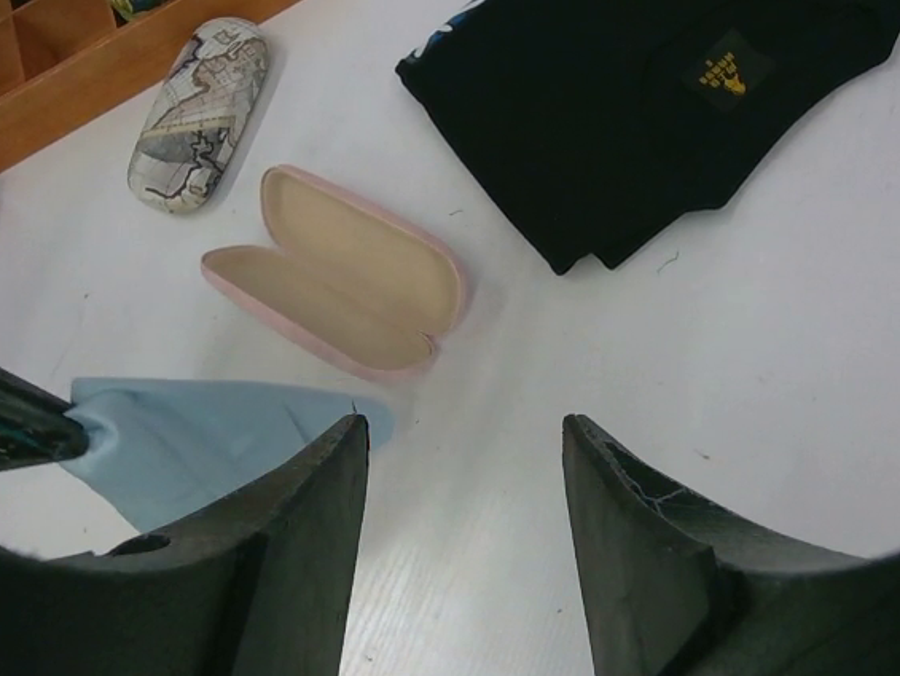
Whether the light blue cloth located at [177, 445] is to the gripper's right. No
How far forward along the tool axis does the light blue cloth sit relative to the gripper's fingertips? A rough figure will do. Along the gripper's pointing direction, the light blue cloth lies ahead of the fingertips by 3 centimeters.
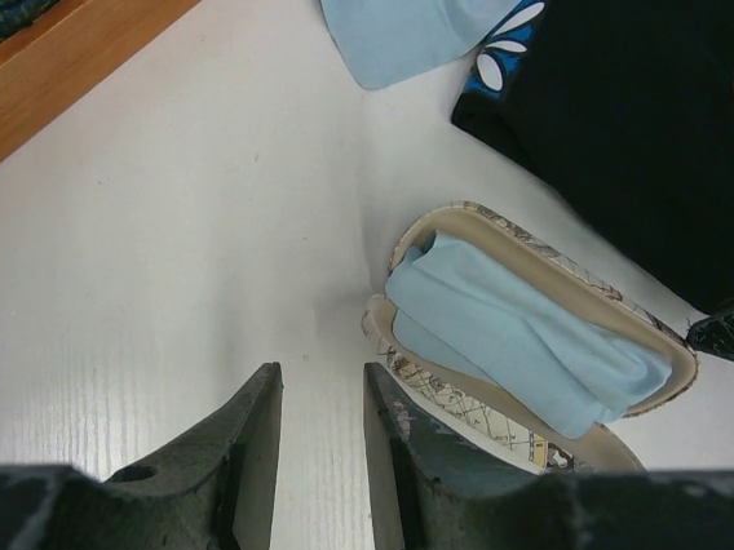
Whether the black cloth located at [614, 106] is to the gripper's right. Yes
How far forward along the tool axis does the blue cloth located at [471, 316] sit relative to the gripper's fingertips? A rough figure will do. Along the gripper's pointing direction, the blue cloth located at [471, 316] lies ahead of the fingertips by 7 centimeters.
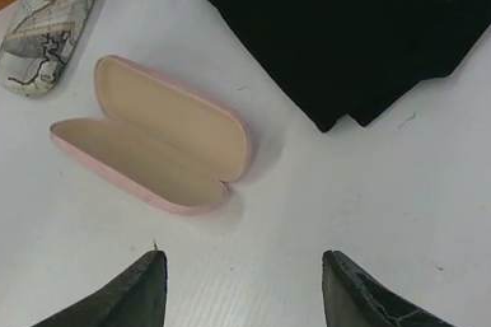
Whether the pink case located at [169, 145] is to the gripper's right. No
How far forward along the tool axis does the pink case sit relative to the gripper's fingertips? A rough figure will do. Along the gripper's pointing direction, the pink case lies ahead of the fingertips by 21 centimeters.
